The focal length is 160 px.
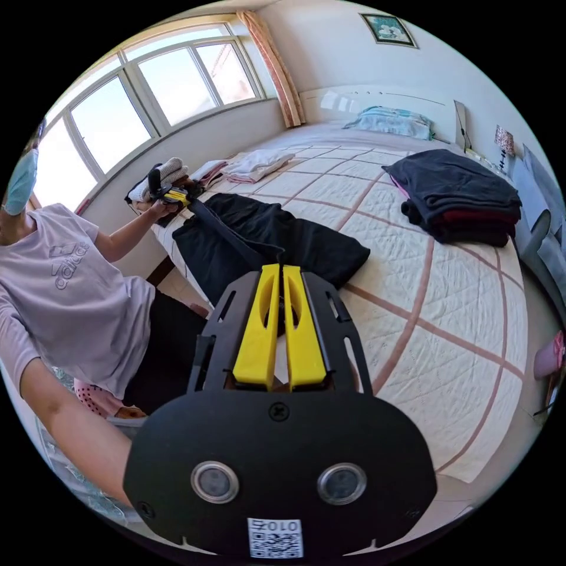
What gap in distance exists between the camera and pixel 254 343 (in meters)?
0.070

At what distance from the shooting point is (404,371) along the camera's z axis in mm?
150

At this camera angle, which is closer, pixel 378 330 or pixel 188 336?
pixel 378 330

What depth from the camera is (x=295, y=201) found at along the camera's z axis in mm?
419

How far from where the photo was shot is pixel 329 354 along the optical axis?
0.067 meters

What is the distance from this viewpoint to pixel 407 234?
0.856 feet

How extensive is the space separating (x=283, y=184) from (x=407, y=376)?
24.03 inches

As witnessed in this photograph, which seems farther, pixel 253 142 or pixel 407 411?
pixel 253 142

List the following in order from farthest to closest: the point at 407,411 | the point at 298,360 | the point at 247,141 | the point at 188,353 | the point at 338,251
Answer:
the point at 247,141 → the point at 188,353 → the point at 338,251 → the point at 407,411 → the point at 298,360

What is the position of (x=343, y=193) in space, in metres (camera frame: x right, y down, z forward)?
(0.162, -0.257, 0.389)

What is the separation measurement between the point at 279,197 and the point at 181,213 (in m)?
0.543

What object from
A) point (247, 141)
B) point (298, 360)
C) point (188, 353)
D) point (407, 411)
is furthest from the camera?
point (247, 141)

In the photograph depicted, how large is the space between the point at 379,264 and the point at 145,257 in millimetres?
1884

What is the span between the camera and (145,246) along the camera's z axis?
1236mm

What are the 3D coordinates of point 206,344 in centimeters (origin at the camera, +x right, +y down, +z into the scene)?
(-3.6, 2.5, 6.9)

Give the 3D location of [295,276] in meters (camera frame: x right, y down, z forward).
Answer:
(0.008, -0.008, 0.109)

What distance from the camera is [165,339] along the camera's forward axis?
0.360 m

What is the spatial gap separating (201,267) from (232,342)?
1.210 feet

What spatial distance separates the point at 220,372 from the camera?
0.059m

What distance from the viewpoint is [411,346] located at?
0.162m

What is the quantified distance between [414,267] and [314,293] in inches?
9.21

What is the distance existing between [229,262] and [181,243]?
26.5 centimetres

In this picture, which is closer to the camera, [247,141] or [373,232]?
[373,232]
